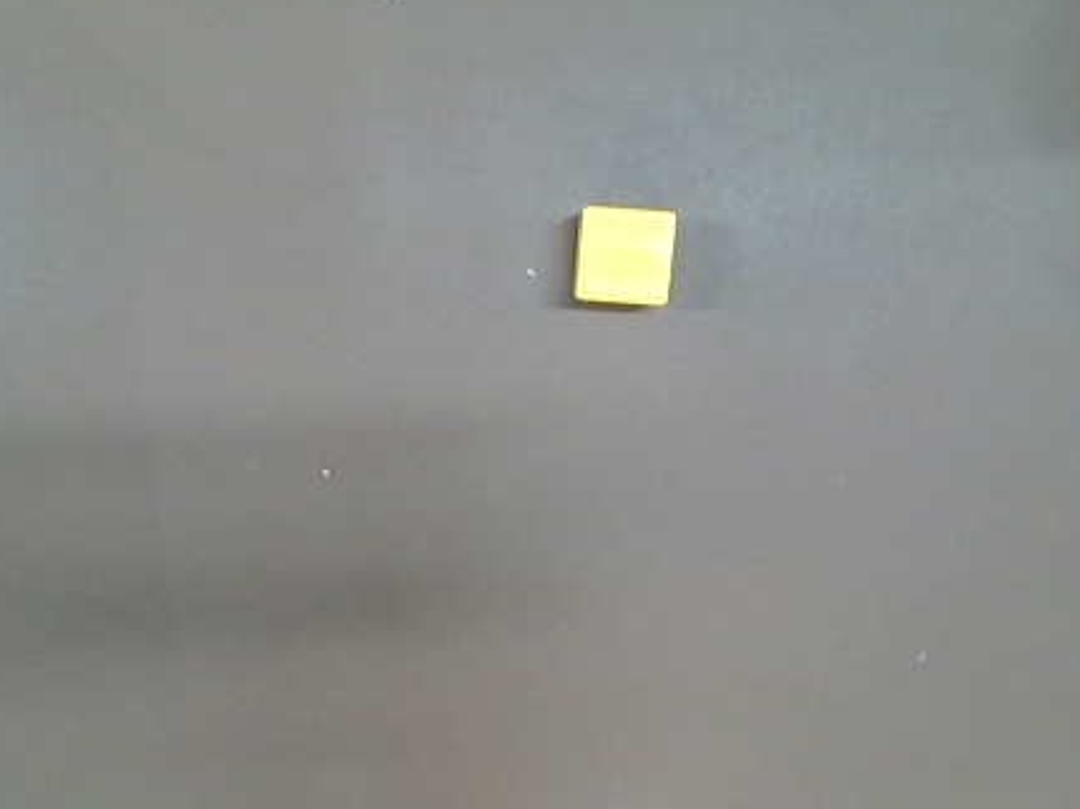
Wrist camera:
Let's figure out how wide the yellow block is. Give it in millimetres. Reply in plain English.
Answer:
I'd put it at 50 mm.
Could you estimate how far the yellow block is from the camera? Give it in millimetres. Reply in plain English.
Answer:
I'd estimate 524 mm.
